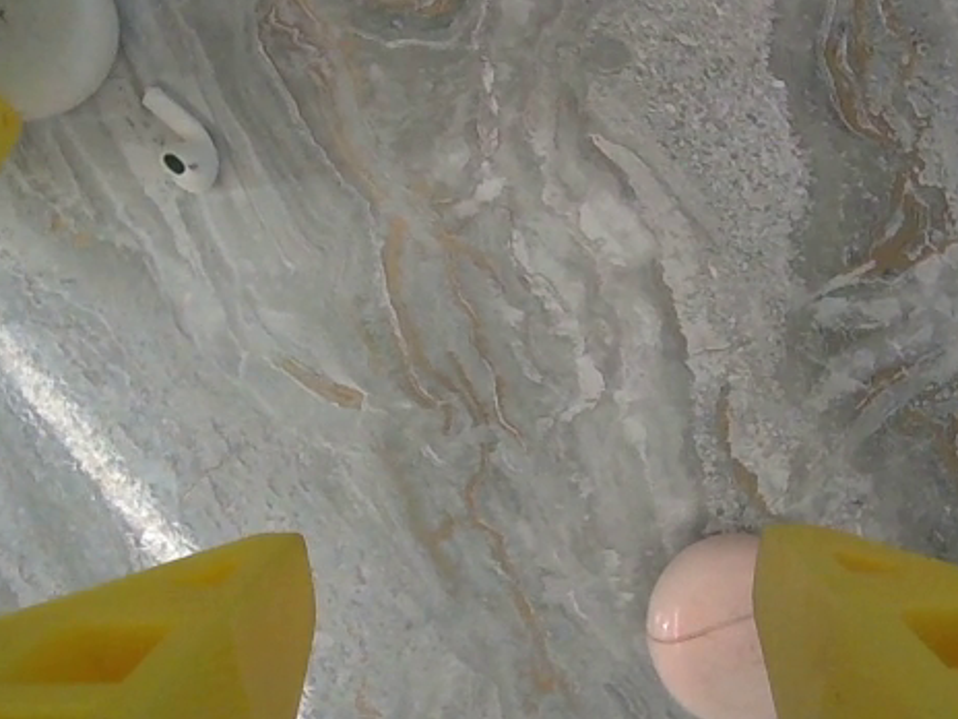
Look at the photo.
Sideways move to line up with the earbud, please. Give it in inches. Say it as you would aloud.
Answer:
three inches to the left
remaining gripper advance to the pink round case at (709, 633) in inches? Say it as you would aloud.
Answer:
three inches
how far till the fingertips are even with the earbud
Give it in inches. Say it as you would aloud.
Answer:
five inches
Vertical misalignment, gripper frame, to the pink round case: how much and which way in inches? Say it as you would aloud.
Answer:
four inches down
